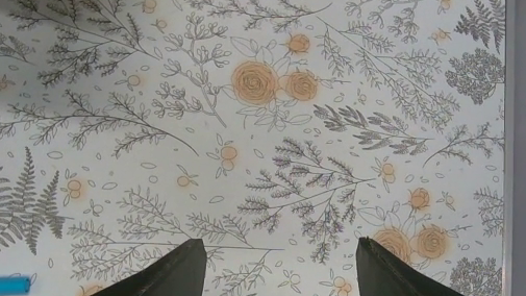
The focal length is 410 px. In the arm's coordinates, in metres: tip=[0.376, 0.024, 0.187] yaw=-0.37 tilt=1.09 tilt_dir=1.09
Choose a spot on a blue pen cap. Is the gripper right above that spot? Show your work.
Blue pen cap: pixel (18, 285)
Spot straight below the gripper: (234, 265)
Error right in the image ≈ -0.146 m
Error up in the image ≈ -0.015 m
Image right, in the arm's axes = (cos(yaw), sin(yaw)) = (cos(-0.37), sin(-0.37)) = (0.932, -0.362)
Image up, in the arm's axes = (-sin(yaw), cos(yaw)) = (0.362, 0.932)
Move = error right × image right + error up × image up = -0.146 × (0.932, -0.362) + (-0.015) × (0.362, 0.932) = (-0.142, 0.039) m
New position = tip + move = (0.376, 0.024) + (-0.142, 0.039) = (0.234, 0.063) m
Distance to move = √((-0.142)² + 0.039²) = 0.147 m
Lined up (within 0.02 m)? 0.147 ≥ 0.02, so no
